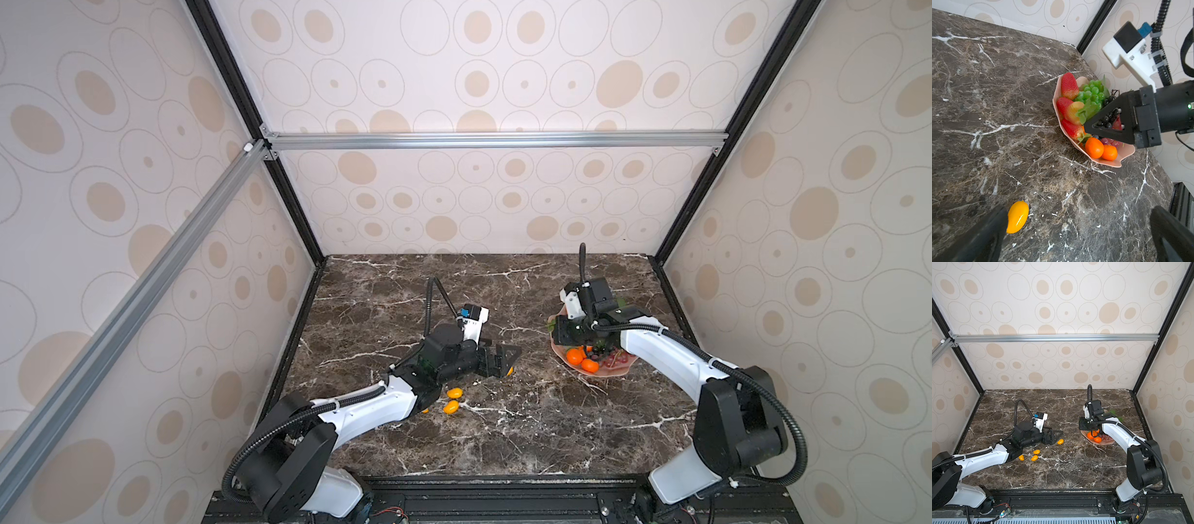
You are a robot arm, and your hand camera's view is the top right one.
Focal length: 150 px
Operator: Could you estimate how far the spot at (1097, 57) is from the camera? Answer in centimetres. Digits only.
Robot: 69.0
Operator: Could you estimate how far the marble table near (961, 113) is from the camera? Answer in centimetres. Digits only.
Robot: 27.0
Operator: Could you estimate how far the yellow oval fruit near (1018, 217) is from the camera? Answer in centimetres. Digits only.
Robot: 21.1
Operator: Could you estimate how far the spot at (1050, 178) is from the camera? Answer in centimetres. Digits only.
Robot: 28.5
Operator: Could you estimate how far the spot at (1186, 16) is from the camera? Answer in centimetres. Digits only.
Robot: 44.2
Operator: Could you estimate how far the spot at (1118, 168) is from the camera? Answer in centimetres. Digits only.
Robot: 39.8
